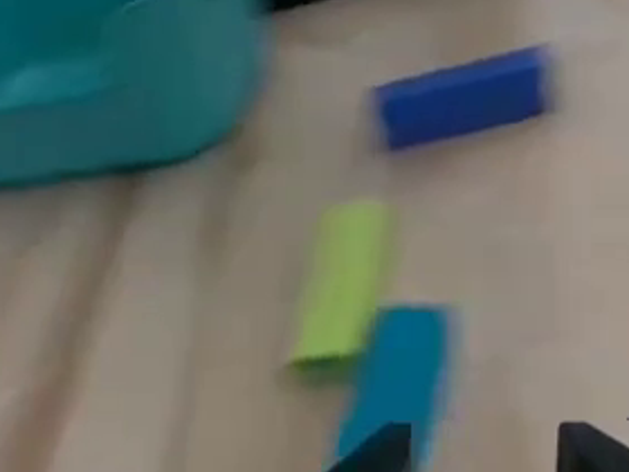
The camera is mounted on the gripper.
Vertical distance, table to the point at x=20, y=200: 0.0 cm
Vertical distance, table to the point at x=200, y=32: 5.1 cm
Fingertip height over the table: 8.7 cm
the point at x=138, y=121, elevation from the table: 2.9 cm
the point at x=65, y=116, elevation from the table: 4.1 cm
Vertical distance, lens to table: 18.1 cm
